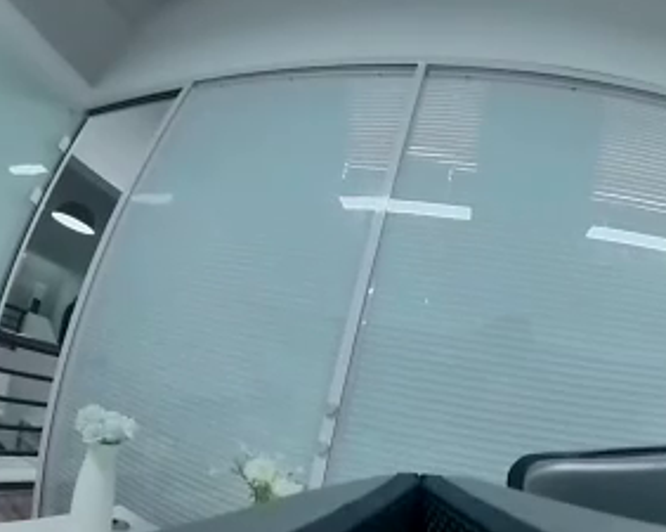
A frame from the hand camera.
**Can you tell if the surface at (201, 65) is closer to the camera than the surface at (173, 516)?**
no

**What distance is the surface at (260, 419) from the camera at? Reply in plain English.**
Maybe 0.876 m.

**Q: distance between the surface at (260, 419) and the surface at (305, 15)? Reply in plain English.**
approx 1.715 m

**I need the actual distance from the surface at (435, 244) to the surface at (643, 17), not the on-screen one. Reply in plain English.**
Best guess: 1.428 m.

